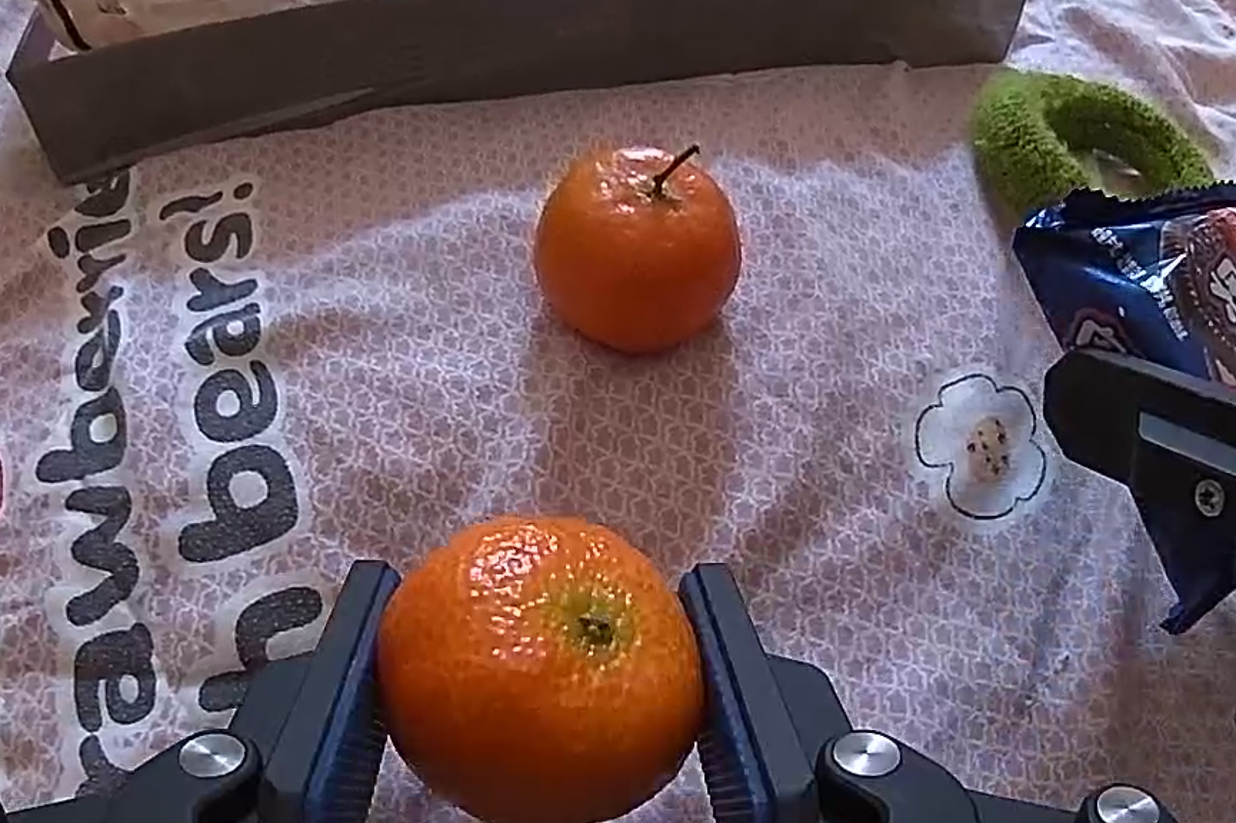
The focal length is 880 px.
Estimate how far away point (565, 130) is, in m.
0.21
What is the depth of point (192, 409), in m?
0.16
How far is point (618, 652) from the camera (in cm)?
9.3
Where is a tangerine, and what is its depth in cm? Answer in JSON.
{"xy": [535, 660], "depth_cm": 9.0}
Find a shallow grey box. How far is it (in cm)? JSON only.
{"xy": [948, 2], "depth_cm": 23.0}
